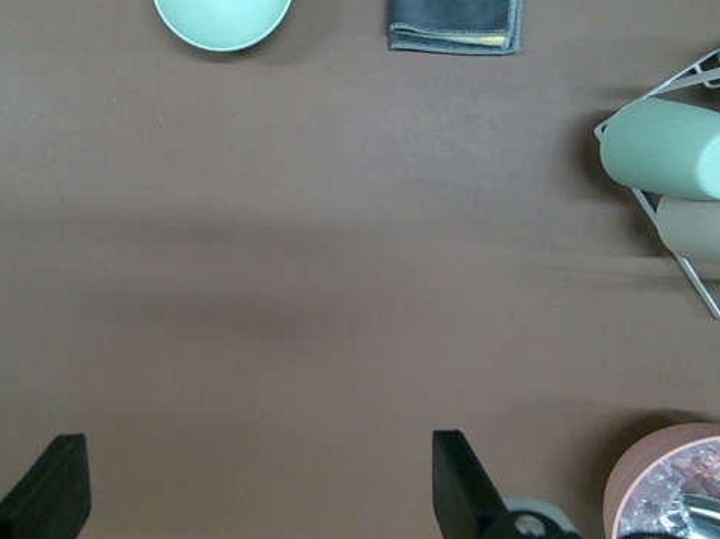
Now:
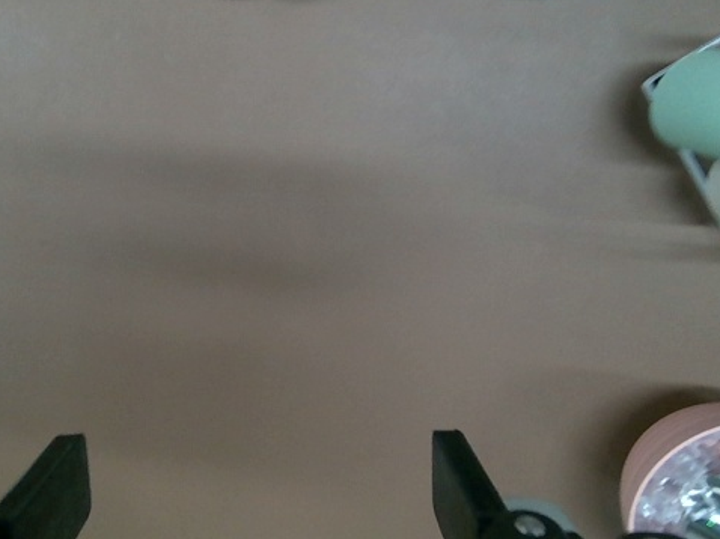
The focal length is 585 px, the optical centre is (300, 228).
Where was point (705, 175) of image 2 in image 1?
[654, 211]
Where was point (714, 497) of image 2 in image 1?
[692, 517]
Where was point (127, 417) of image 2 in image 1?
[123, 463]
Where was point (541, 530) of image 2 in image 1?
on the gripper
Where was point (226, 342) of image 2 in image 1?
[219, 384]
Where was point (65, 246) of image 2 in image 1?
[63, 296]
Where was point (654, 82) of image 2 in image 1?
[602, 128]
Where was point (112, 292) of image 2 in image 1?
[108, 339]
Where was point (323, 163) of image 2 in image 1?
[307, 210]
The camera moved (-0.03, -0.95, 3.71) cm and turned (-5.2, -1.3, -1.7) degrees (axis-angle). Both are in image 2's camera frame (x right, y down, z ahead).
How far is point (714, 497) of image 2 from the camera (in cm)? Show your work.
In image 1: (692, 517)
Lens distortion: small
With the camera's turn undone = (692, 517) rotated by (5.2, 1.3, 1.7) degrees = (687, 469)
Disparity in y = 469 - 497 = -28 px
Pixels from centre = 469 - 228 = 241 px
Depth = (focal length * move down - pixels from centre * move ahead) / disparity = (585 * (-0.95) - 241 * 3.71) / (-28) = (-555.75 - 894.11) / (-28) = -1449.86 / (-28) = 51.8 cm
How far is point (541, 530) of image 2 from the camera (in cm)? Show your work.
In image 1: it moves with the camera, so can't triangulate
Depth by eye ~ 10.1 cm
